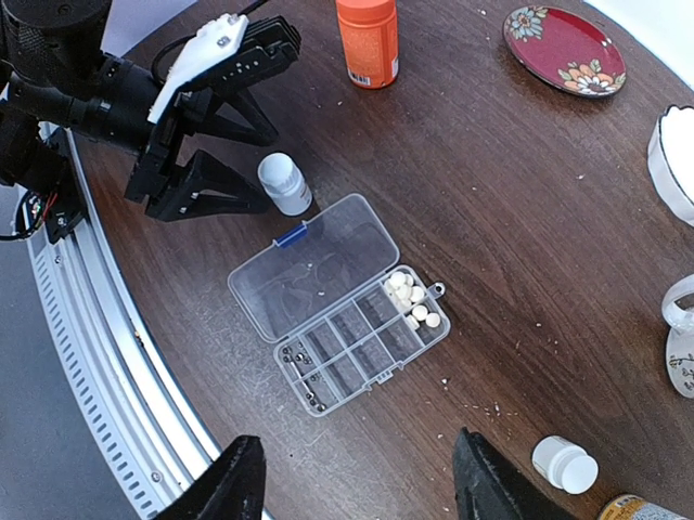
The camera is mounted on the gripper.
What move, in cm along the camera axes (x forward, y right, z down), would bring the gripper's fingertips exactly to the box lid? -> [21.7, -1.3, -5.9]
